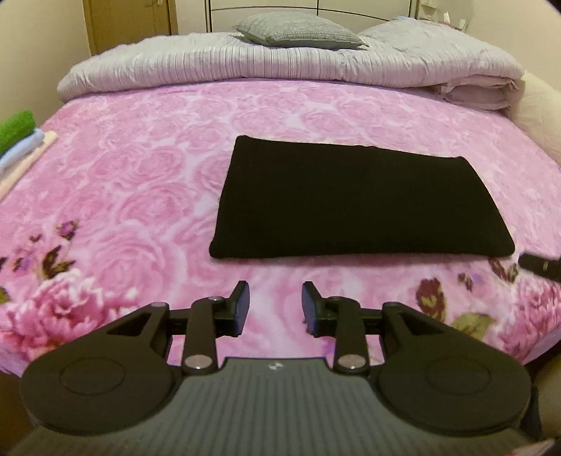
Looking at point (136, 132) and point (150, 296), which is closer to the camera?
point (150, 296)

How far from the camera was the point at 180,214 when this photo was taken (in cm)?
33.6

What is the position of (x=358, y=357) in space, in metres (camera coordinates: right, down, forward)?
(0.023, 0.036, 0.062)

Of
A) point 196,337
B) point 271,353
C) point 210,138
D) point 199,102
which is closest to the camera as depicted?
point 196,337

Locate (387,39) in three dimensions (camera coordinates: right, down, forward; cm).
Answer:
(51.4, -85.0, 88.9)

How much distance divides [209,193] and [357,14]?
219.8cm

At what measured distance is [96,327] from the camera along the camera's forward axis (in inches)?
8.31

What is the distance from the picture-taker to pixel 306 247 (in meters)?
0.279

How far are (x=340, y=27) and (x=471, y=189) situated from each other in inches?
33.00

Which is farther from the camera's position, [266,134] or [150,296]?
[266,134]

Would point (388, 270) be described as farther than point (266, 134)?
No

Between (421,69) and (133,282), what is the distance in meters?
0.994

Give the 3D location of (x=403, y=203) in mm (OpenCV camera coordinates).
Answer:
(173, -29, 323)

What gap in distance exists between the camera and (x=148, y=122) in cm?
55.5

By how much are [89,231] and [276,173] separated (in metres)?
0.281

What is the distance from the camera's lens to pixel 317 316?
9.8 cm

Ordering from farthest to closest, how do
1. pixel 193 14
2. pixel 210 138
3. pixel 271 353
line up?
pixel 193 14 → pixel 210 138 → pixel 271 353

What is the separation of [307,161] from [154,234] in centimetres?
23.7

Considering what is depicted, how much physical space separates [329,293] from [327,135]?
1.191 feet

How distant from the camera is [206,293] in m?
0.255

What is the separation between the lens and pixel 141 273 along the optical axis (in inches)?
10.43

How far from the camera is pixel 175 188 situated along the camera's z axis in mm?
378

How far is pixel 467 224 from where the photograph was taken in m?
0.300
